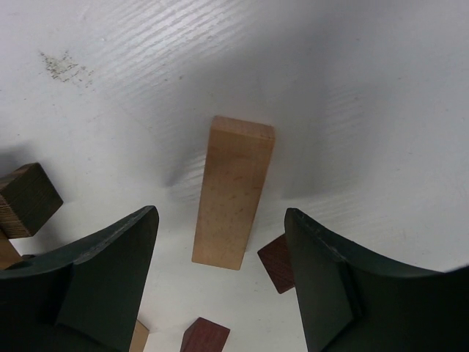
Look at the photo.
find the forward offset of the dark brown cube from the fingertips along the approach axis
Give it in millimetres. -> 6 mm.
What's the left-right separation from the fingertips to the light tan bar? Give it in millimetres. -> 6 mm to the right.
How far is the dark brown cube laterally from where the fingertips are? Give it in millimetres. -> 103 mm to the left.
